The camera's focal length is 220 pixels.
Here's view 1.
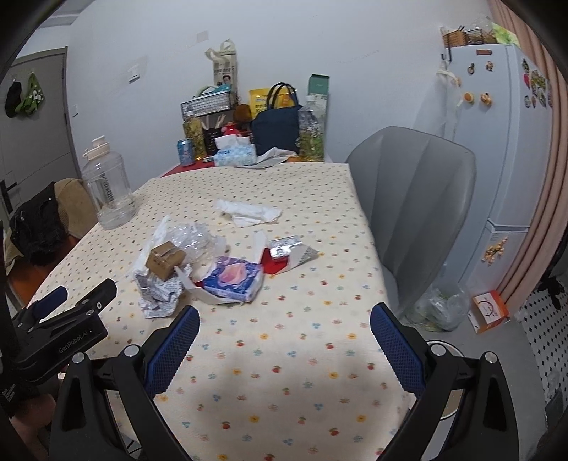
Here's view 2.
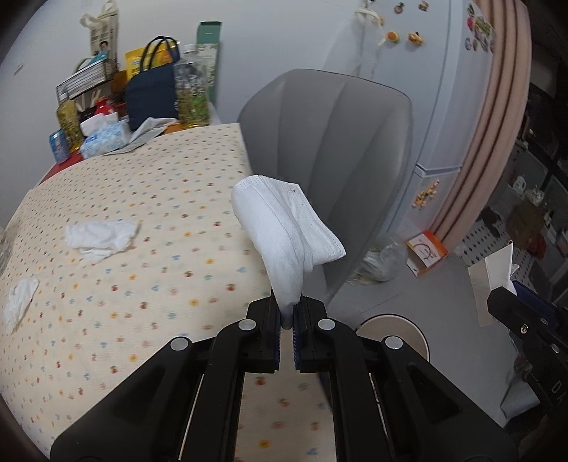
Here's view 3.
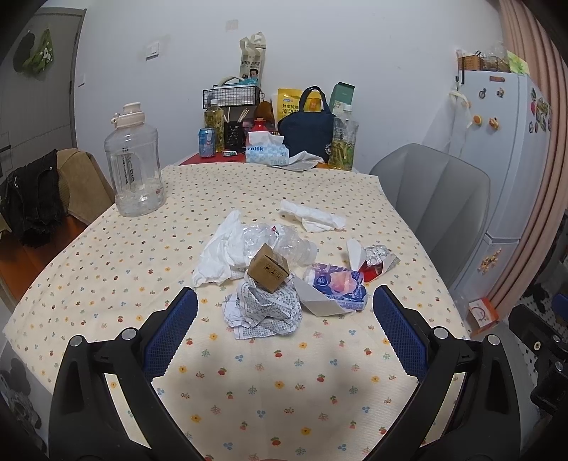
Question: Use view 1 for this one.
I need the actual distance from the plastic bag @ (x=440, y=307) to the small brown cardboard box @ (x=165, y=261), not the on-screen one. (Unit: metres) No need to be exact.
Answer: Estimated: 1.08 m.

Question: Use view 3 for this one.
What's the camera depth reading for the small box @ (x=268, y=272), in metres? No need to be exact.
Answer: Around 0.20 m.

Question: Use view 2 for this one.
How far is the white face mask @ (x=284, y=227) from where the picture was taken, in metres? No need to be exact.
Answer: It's about 0.11 m away.

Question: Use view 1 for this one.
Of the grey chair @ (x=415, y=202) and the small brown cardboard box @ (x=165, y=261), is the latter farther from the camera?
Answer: No

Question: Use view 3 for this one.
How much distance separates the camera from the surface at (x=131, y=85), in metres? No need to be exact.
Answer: The depth is 0.85 m.

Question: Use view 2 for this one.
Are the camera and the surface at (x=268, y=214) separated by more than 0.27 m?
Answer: No

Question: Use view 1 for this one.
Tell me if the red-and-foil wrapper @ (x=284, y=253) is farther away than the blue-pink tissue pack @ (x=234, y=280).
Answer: Yes

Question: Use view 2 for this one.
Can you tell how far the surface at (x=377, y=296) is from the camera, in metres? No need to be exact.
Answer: 0.98 m from the camera.

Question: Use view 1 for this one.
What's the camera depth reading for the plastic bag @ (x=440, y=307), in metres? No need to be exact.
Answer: The plastic bag @ (x=440, y=307) sits about 0.80 m away.

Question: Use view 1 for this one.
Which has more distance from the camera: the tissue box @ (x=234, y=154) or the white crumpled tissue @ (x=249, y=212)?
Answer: The tissue box sits farther back.

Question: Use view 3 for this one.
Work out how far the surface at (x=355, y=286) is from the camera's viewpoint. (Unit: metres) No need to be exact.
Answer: The depth is 0.24 m.

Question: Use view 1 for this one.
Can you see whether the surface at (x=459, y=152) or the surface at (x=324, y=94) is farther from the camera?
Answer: My answer is the surface at (x=324, y=94).

